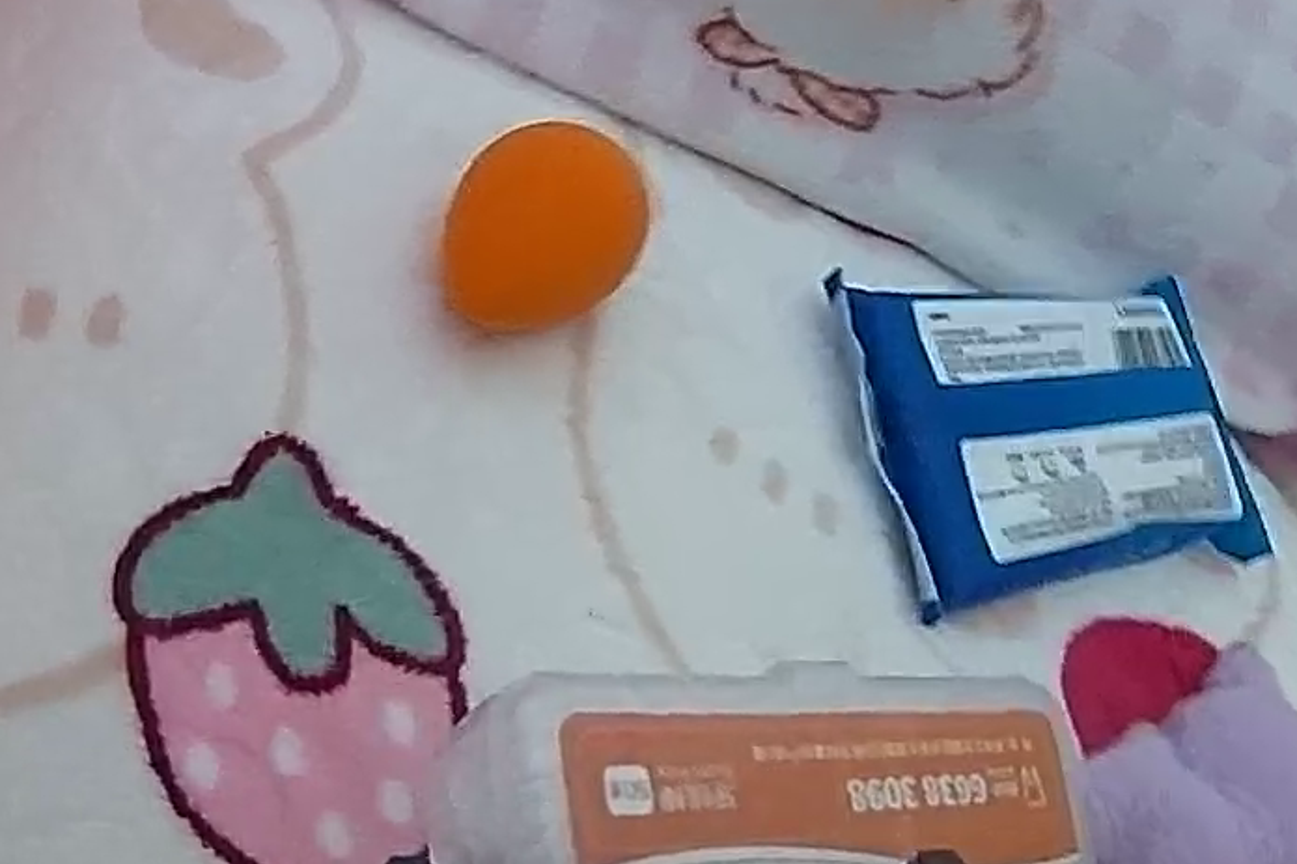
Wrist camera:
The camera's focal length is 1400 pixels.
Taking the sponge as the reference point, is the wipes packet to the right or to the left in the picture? right
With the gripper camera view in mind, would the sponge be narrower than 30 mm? No.
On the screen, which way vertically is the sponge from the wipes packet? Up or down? up
